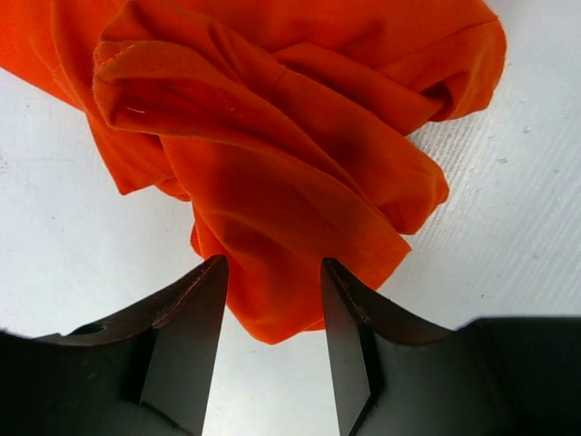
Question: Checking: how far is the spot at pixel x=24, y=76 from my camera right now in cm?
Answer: 18.3

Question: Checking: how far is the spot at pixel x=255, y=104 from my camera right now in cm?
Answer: 11.0

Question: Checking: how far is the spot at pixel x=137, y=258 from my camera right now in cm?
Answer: 23.3

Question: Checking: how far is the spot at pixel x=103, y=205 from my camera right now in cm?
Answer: 22.2

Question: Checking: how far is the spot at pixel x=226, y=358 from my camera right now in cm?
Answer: 25.6

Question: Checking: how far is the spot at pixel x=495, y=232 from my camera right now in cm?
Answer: 19.4

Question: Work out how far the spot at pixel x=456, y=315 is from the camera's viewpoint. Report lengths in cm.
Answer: 21.7

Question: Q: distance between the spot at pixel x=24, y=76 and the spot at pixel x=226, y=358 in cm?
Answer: 21.1

